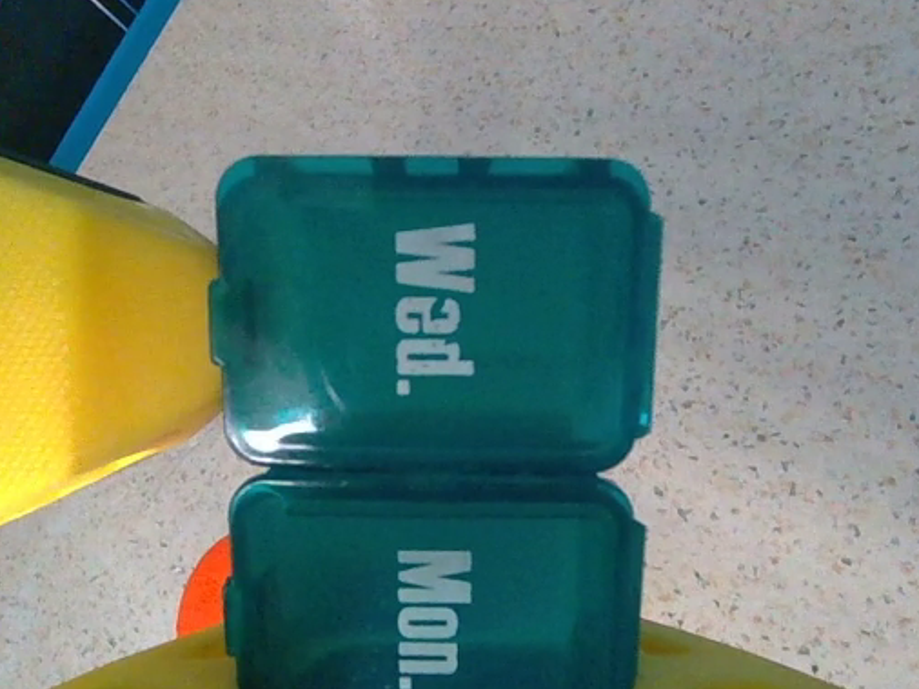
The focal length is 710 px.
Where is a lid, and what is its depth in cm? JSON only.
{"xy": [416, 311], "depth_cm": 6.5}
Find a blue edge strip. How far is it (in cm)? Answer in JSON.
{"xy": [126, 51], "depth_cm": 63.5}
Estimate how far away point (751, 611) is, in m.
0.236
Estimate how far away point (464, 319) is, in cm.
6.6
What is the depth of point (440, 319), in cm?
6.6
